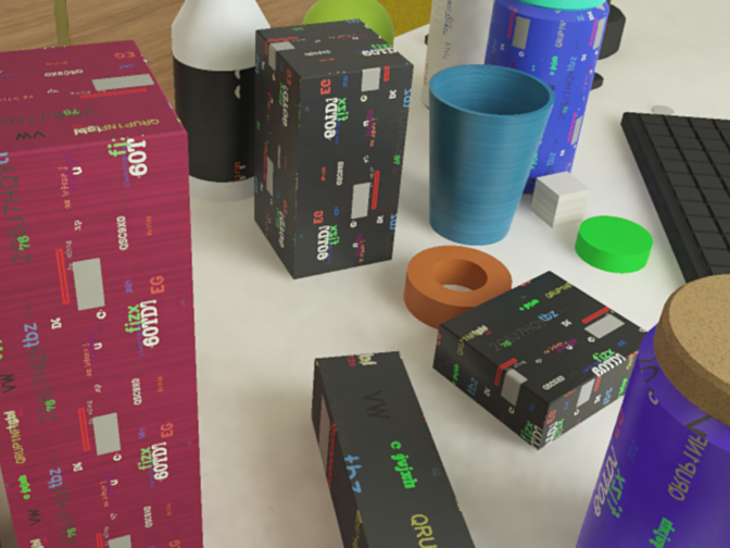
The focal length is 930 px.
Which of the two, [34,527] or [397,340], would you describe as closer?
[34,527]

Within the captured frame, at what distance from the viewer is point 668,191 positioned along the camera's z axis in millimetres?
643

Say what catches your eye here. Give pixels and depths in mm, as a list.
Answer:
- keyboard [725,192]: 641 mm
- cap [613,244]: 584 mm
- box [328,144]: 506 mm

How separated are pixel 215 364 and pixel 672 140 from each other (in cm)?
40.1

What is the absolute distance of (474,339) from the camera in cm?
47.0

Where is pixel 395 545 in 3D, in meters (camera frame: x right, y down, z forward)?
(0.012, 0.102, 0.352)

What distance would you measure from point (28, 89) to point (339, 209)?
28.1 centimetres

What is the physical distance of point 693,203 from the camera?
62.6cm

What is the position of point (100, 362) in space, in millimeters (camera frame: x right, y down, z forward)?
(-82, 28, 286)

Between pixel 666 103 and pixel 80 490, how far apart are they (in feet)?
2.079

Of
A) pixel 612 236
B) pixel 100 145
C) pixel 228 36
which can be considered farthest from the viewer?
pixel 612 236

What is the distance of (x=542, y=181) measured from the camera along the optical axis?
0.620 meters

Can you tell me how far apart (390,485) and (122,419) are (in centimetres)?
12.2

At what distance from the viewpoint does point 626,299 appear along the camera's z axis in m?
0.561

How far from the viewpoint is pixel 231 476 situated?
0.424 m

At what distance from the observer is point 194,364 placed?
30.2 centimetres

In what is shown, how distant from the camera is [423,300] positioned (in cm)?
52.0

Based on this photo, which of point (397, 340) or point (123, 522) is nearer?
point (123, 522)
